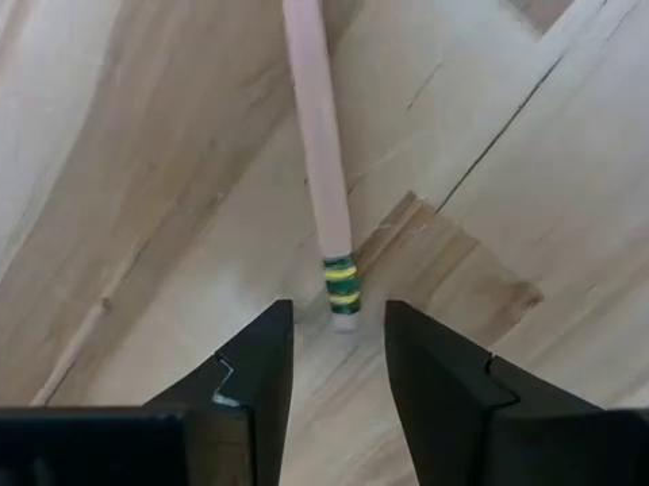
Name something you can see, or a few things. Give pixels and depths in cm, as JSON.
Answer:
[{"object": "wooden pencil", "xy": [315, 149], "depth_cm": 9.5}]

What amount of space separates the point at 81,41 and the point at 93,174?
0.093ft

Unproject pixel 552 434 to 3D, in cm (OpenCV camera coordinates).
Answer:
(2.4, 2.0, 4.7)

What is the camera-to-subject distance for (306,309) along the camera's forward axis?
0.357ft

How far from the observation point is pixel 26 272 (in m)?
0.107

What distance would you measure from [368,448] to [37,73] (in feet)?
0.408

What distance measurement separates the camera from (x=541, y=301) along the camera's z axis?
10.7cm

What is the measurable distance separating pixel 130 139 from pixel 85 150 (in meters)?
0.011

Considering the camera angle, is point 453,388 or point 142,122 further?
point 142,122

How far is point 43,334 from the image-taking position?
0.113 metres

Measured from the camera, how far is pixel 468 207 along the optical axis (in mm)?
99

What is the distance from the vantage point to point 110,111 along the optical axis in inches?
3.69

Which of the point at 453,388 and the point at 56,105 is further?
the point at 56,105

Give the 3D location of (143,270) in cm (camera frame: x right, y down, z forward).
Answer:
(-4.5, 0.7, 10.6)

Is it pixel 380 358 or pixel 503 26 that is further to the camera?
pixel 380 358

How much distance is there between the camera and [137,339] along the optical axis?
0.113m

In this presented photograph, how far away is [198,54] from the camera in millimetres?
90

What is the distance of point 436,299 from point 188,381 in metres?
0.064
